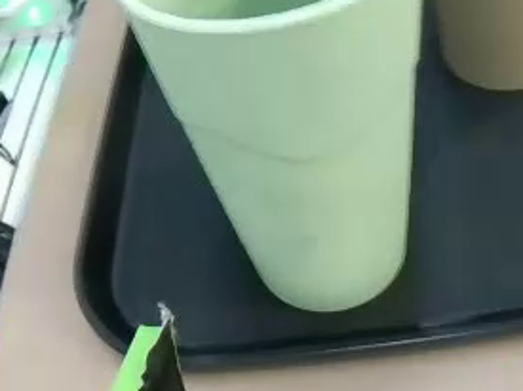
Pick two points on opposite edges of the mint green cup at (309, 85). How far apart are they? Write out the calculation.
Real size: about 7.5 cm
Endpoints: (155, 75), (413, 92)
Size in the image = sqrt((413 - 155)^2 + (92 - 75)^2) = 259 px
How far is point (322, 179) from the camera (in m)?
0.203
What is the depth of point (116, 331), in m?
0.274
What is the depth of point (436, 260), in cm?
29.1
